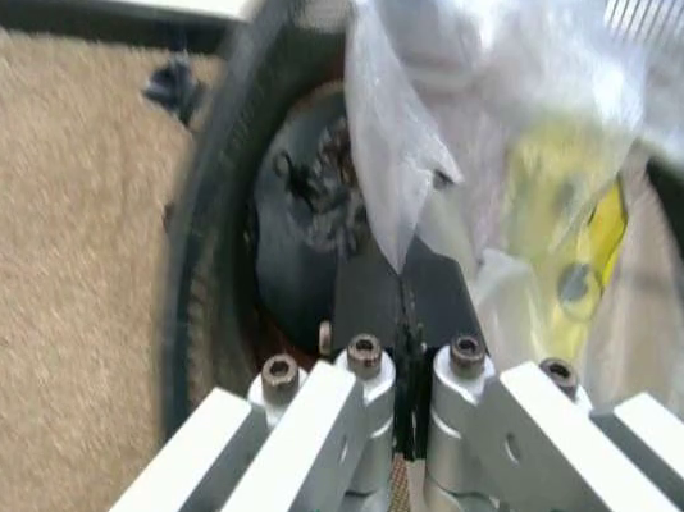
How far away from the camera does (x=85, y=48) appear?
1.519 ft

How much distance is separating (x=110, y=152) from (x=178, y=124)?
0.074 meters

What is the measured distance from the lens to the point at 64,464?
14.75 inches

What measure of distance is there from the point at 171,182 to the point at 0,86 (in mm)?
175

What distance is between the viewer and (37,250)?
40.9 cm

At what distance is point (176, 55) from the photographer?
495 millimetres

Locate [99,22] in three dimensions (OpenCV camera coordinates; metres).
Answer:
(-0.261, -0.189, 0.451)

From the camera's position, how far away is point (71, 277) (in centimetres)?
41.4

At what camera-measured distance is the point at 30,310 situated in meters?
0.396

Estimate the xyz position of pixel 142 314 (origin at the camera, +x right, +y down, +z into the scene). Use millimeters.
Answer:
(-201, 44, 428)

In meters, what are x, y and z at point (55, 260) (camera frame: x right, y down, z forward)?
(-0.279, 0.003, 0.412)

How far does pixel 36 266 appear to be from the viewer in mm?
406

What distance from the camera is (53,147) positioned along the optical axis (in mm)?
433

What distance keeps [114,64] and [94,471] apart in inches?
12.65

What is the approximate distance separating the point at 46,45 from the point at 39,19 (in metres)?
0.021

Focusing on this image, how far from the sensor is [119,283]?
42.7 centimetres

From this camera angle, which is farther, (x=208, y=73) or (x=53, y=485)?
(x=208, y=73)

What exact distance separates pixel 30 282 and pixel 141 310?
0.325ft

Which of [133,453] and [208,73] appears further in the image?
[208,73]

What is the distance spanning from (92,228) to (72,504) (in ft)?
0.637

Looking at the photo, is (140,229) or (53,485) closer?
(53,485)
